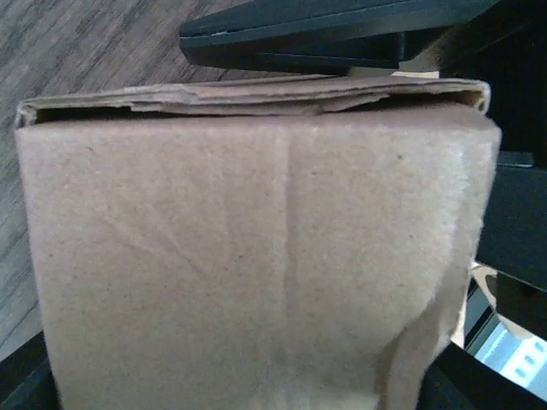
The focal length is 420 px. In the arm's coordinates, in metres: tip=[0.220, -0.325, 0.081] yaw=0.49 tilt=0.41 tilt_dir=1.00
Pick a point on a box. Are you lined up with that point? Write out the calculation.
Box: pixel (249, 245)
Where the gripper would land: (168, 206)
Offset right in the image ≈ -0.009 m, ignoring height (the point only appears right of the landing spot because of the viewpoint)
Offset up in the image ≈ 0.031 m, ignoring height (the point only appears below the landing spot because of the viewpoint)
Image right, in the arm's axes = (cos(yaw), sin(yaw)) = (cos(0.49), sin(0.49)) = (0.882, 0.471)
Image up, in the arm's axes = (-sin(yaw), cos(yaw)) = (-0.471, 0.882)
Move = offset right · image right + offset up · image up = -0.009 · (0.882, 0.471) + 0.031 · (-0.471, 0.882) = (-0.023, 0.023) m
Target = tip + move = (0.220, -0.325) + (-0.023, 0.023) = (0.197, -0.302) m
Length of the move = √((-0.023)² + 0.023²) = 0.033 m
Lined up (within 0.02 m)? 0.033 ≥ 0.02, so no
